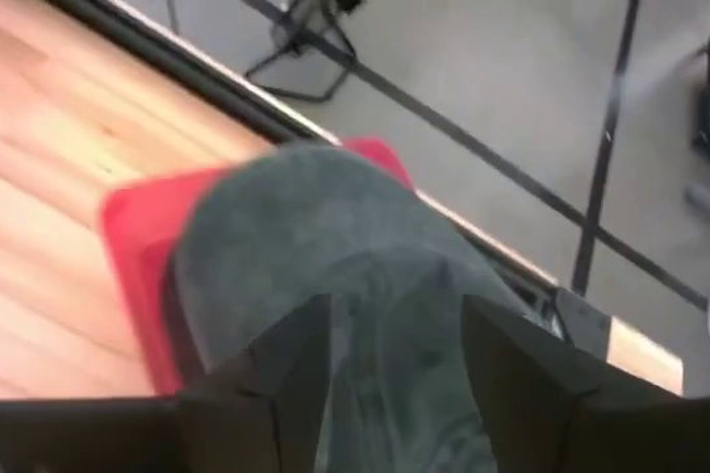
To be level with the red bin located at (x=134, y=250), the gripper must still advance 0.118 meters.
The red bin located at (x=134, y=250) lies to the gripper's left.
